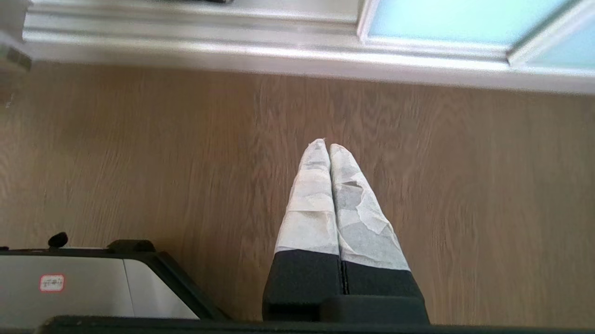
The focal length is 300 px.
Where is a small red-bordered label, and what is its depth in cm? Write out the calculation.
Pixel: (50, 281)
Edges: (39, 283), (63, 283)
Span in pixels = 63 - 39 = 24 px
Physical span ~ 3.1 cm
Distance from the camera = focal length * physical span / span in pixels = 300 * 3.1 / 24 = 38.8 cm
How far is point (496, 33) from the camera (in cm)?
57.8
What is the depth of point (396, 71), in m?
0.671
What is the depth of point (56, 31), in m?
0.648
